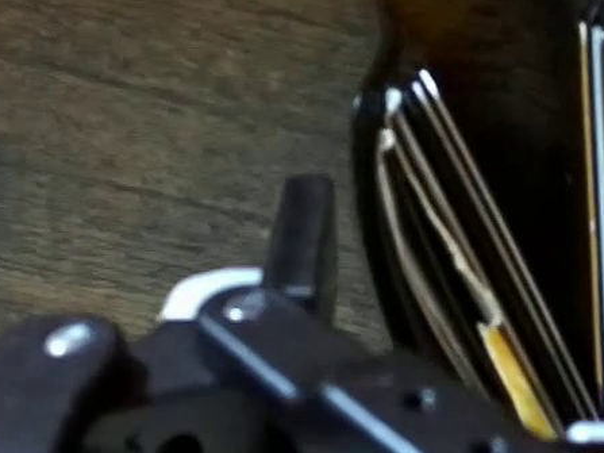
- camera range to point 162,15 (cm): 24.7
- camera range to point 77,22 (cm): 25.0
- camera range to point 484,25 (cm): 23.8
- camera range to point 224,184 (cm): 26.2
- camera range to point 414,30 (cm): 24.1
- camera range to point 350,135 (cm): 25.3
